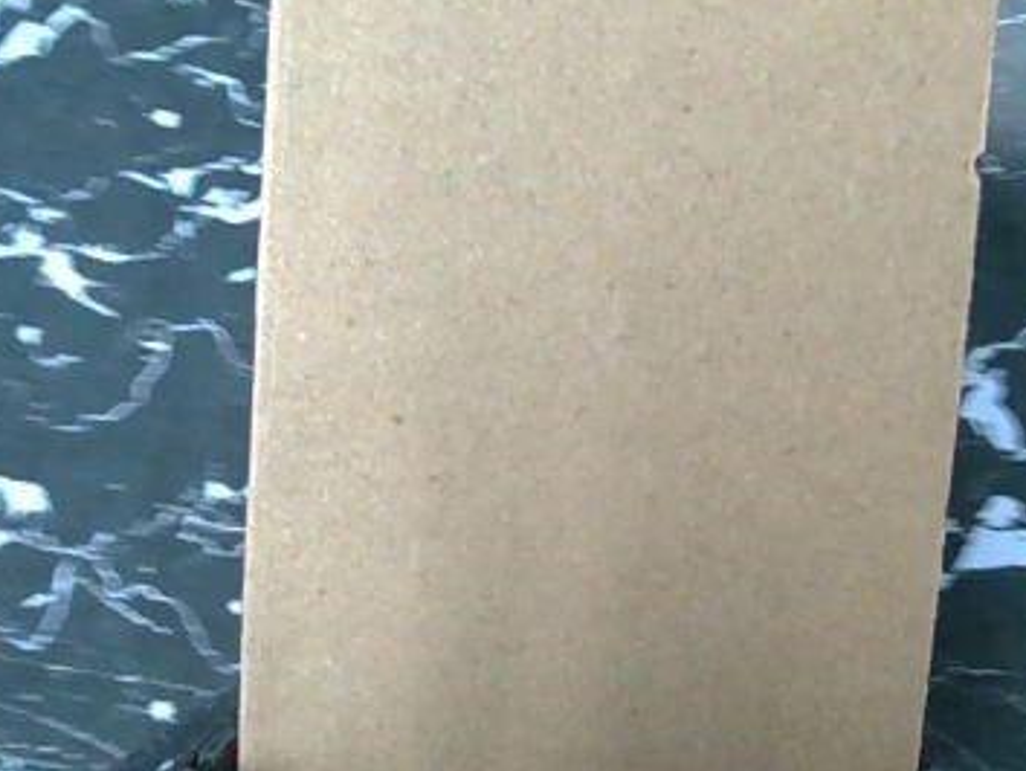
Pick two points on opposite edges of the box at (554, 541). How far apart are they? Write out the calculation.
Actual size ≈ 6.3 cm
Endpoints: (250, 528), (939, 559)
Size in pixels = √((939 - 250)² + (559 - 528)²) = 690 px
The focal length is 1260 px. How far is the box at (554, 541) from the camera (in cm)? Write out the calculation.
Distance from the camera = focal length × actual size / size in pixels = 1260 × 6.3 / 690 = 11.5 cm
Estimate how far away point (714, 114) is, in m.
0.112
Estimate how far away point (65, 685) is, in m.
0.428
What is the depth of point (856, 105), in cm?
11.1
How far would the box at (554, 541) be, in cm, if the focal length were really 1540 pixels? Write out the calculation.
Distance from the camera = focal length × actual size / size in pixels = 1540 × 6.3 / 690 = 14.1 cm
